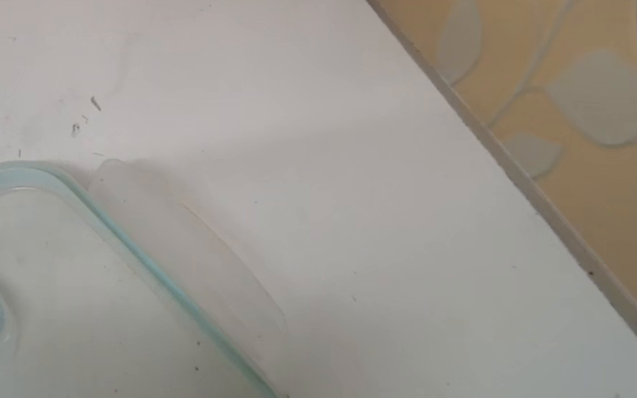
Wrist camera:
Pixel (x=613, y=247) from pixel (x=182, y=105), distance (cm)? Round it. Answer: In the real scene, pixel (x=613, y=247) and pixel (x=182, y=105) are separated by 26cm, point to point.
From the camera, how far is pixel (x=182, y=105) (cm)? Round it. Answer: In camera coordinates, pixel (x=182, y=105) has a depth of 30cm.
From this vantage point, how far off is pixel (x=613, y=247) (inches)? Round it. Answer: In camera coordinates, pixel (x=613, y=247) has a depth of 13in.
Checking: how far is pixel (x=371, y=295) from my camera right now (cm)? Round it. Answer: Pixel (x=371, y=295) sits 25cm from the camera.
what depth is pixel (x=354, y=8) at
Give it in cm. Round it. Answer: Relative to the camera, pixel (x=354, y=8) sits at a depth of 42cm.
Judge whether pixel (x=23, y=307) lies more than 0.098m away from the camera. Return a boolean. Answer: True
